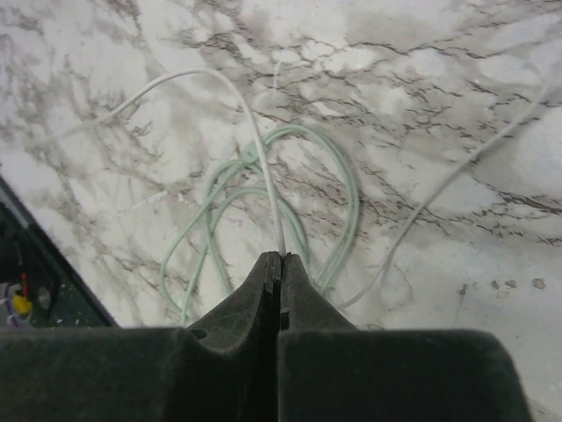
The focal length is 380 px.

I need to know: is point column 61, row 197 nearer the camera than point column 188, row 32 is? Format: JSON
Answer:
{"value": false}
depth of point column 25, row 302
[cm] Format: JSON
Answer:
{"value_cm": 54.1}
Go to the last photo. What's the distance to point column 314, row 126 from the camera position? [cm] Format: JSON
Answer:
{"value_cm": 24.8}
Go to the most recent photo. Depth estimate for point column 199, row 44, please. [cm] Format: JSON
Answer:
{"value_cm": 30.4}
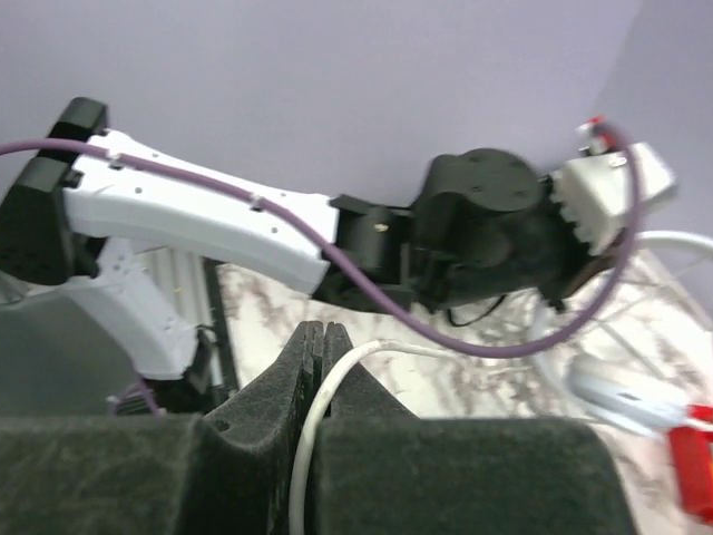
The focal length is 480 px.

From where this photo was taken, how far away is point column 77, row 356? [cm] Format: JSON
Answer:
{"value_cm": 70.3}
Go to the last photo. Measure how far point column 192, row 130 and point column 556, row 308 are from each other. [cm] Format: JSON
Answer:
{"value_cm": 52.3}
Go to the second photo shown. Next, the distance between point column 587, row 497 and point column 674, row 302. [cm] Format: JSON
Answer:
{"value_cm": 91.1}
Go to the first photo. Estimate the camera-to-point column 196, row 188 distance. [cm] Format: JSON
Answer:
{"value_cm": 32.0}
